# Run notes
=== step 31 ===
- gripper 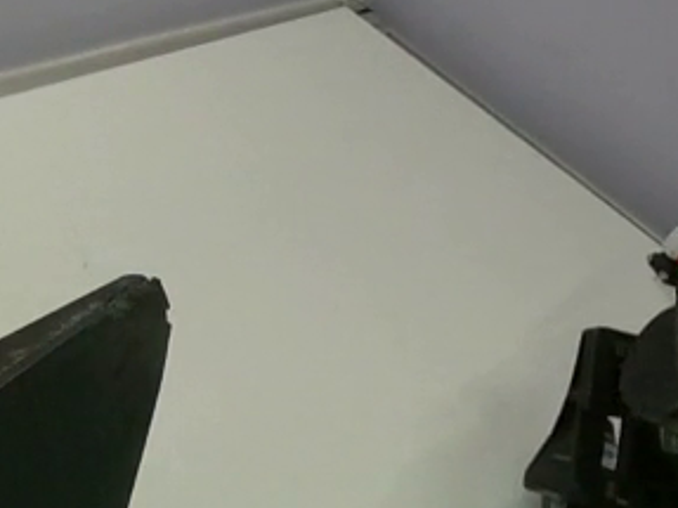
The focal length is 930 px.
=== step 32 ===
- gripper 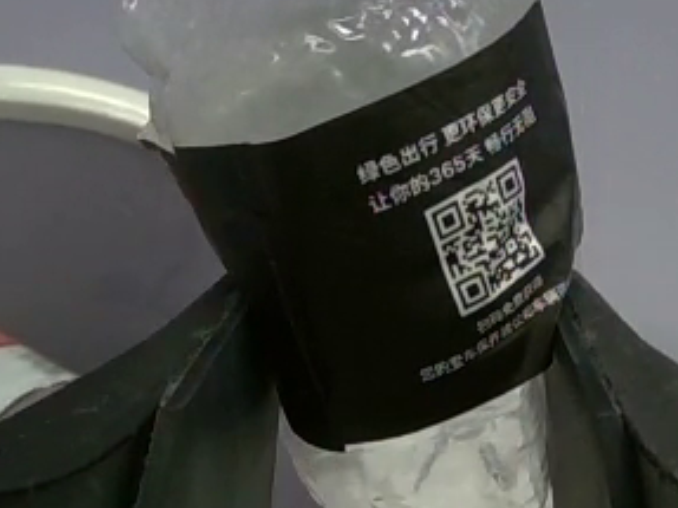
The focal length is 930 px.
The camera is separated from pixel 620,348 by 10.3 centimetres.
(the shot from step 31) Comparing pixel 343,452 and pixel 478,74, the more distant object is pixel 478,74.
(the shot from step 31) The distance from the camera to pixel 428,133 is 89.0 centimetres.
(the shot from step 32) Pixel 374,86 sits 10.3 centimetres from the camera.
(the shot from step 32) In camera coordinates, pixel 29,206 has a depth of 41.5 centimetres.
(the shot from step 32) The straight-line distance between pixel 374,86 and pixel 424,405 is 4.3 centimetres.
